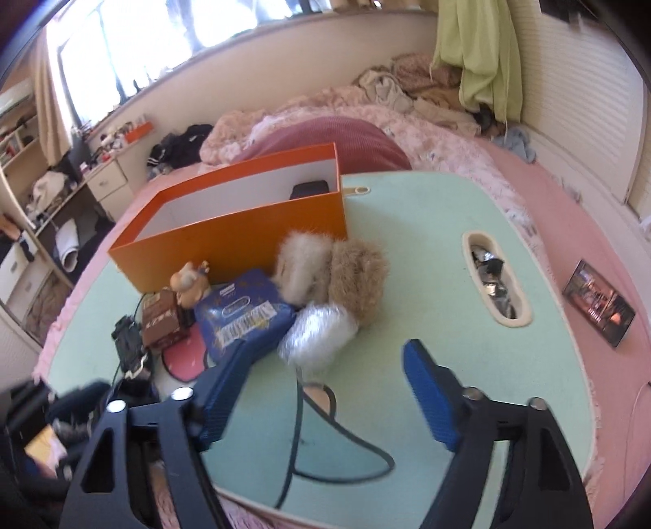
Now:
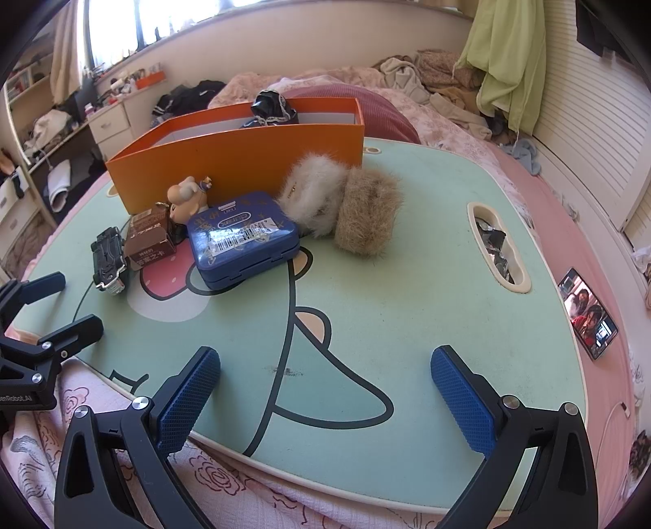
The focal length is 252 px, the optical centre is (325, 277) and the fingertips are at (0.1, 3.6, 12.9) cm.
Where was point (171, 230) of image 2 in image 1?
[181, 314]
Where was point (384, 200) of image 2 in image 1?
[370, 273]
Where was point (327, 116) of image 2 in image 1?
[309, 167]
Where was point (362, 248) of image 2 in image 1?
[355, 324]
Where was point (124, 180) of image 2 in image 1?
[127, 264]
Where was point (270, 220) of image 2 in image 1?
[268, 304]
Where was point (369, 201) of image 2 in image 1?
[355, 278]
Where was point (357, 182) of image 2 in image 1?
[341, 260]
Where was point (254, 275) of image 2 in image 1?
[262, 356]
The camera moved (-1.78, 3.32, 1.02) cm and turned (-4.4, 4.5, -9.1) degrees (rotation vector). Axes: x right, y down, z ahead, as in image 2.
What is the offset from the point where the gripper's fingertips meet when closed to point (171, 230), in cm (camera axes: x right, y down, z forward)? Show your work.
Same point in image 1: (181, 314)
Lens distortion: too large to triangulate
Depth ~ 16.1 cm
Right of the camera ~ -11.6 cm
Down from the camera ~ -3.5 cm
From the fingertips = (right, down, depth) - fingertips = (-11.6, -3.5, 16.1) - (0.1, 3.6, 12.9) = (-11.7, -7.1, 3.2) cm
Between the fingers? no
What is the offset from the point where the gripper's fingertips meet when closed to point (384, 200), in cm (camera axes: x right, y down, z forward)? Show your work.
Same point in image 1: (370, 273)
Lens distortion: too large to triangulate
Depth ~ 13.7 cm
Right of the camera ~ 3.4 cm
Down from the camera ~ -4.5 cm
From the fingertips = (right, down, depth) - fingertips = (3.4, -4.5, 13.7) - (0.1, 3.6, 12.9) = (3.3, -8.1, 0.8) cm
Between the fingers? no
